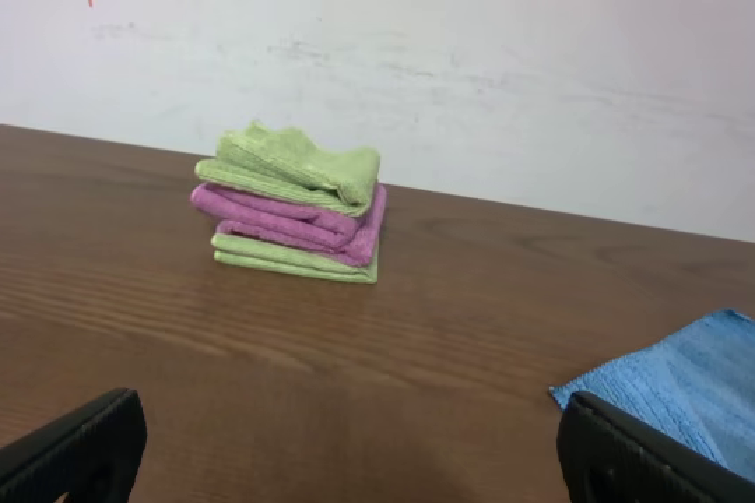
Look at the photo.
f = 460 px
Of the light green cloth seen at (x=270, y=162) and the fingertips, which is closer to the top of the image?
the light green cloth seen at (x=270, y=162)
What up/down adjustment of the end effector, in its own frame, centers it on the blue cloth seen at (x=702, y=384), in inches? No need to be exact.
down: 7 inches
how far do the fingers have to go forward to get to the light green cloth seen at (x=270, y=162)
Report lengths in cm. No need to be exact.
about 31 centimetres
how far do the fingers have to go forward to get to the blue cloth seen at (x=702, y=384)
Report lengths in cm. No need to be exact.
about 21 centimetres
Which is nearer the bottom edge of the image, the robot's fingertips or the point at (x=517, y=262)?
the robot's fingertips
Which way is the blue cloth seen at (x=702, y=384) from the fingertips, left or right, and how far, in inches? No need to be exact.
right: 11 inches
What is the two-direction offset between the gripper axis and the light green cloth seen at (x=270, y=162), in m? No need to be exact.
left: 0.07 metres, down: 0.03 metres
